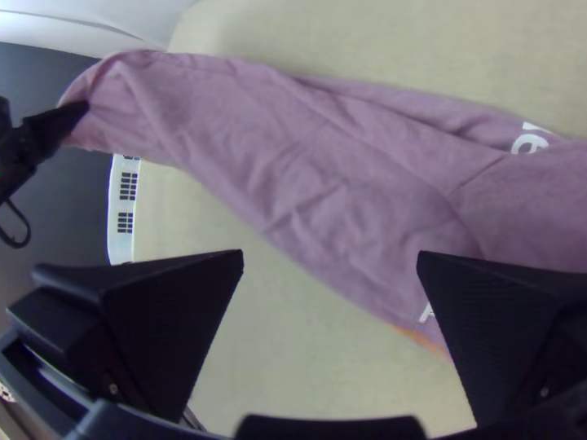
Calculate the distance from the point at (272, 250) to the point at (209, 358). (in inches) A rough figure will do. roughly 9 inches
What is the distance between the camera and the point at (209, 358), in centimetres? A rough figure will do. roughly 34 centimetres
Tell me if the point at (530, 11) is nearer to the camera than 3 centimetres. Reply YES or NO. NO
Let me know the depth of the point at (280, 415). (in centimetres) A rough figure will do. roughly 25 centimetres
